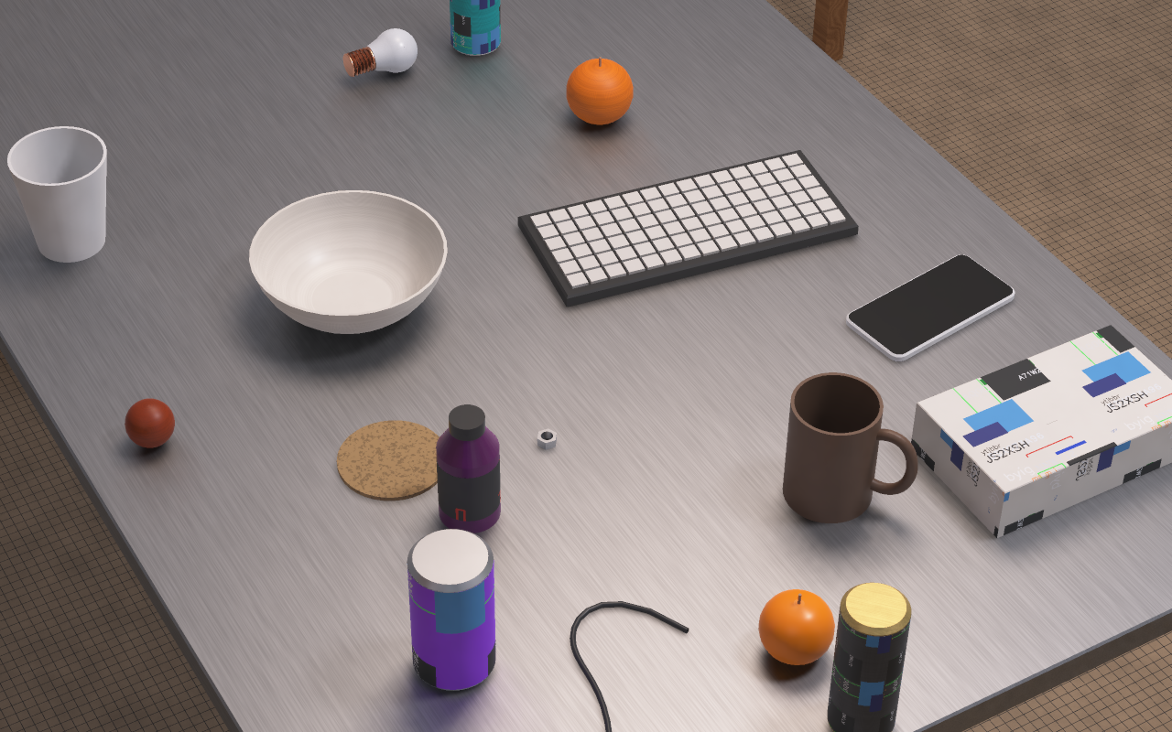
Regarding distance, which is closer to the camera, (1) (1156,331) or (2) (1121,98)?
(1) (1156,331)

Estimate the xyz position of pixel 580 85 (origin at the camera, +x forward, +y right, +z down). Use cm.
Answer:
(242.1, -0.5, -28.1)

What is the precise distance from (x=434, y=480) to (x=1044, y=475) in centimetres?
51.5

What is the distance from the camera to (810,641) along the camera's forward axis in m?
1.892

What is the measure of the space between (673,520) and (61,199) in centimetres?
65.0

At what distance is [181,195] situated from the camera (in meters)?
2.367

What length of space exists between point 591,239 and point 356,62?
36.2 cm

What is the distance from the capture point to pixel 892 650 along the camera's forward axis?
1793 millimetres

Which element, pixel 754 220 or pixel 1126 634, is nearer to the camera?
pixel 1126 634

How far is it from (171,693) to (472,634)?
130.6 centimetres

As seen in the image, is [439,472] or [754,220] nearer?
[439,472]

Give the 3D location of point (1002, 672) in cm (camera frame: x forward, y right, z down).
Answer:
(192.3, 33.1, 24.4)

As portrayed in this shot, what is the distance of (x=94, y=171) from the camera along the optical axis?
7.304 ft

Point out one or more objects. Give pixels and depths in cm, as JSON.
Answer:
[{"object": "nut", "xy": [545, 435], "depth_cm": 211.5}, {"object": "box", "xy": [1048, 430], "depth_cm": 205.1}]

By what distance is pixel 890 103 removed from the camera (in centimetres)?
403.3

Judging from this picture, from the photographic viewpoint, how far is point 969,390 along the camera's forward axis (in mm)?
2088

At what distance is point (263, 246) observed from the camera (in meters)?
2.234

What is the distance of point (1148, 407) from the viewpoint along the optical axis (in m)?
2.074
